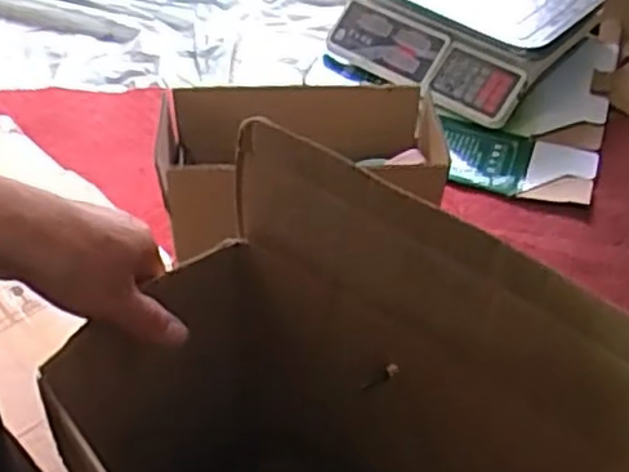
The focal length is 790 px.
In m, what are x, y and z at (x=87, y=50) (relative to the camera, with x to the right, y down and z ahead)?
(-0.375, -0.305, 1.311)

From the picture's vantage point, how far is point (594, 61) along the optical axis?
1308 mm

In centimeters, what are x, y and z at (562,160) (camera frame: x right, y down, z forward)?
(35.3, -10.7, 111.2)

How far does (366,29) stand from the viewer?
4.155 feet

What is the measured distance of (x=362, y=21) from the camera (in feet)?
4.180

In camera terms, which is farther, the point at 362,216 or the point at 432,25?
the point at 432,25

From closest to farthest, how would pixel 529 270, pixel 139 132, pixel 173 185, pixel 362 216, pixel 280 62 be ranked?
pixel 529 270 → pixel 362 216 → pixel 173 185 → pixel 139 132 → pixel 280 62

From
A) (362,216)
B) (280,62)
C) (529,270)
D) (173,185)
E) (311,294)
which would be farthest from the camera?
(280,62)

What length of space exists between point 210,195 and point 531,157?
56.7 cm

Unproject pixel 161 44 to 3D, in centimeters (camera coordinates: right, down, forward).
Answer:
(-24.9, -31.3, 129.6)

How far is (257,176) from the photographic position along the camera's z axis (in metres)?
0.422

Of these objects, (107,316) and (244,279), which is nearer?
(107,316)

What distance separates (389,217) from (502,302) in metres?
0.065

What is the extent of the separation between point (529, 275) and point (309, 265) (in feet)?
0.448

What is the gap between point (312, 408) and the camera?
1.700 feet

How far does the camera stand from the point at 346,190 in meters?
0.381

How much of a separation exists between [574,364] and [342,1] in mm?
1169

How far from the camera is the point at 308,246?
427 mm

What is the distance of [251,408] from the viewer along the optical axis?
53.7 centimetres

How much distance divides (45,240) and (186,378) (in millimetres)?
187

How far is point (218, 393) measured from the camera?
0.533 m

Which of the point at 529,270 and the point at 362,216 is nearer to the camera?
the point at 529,270

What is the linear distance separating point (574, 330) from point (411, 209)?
89 millimetres
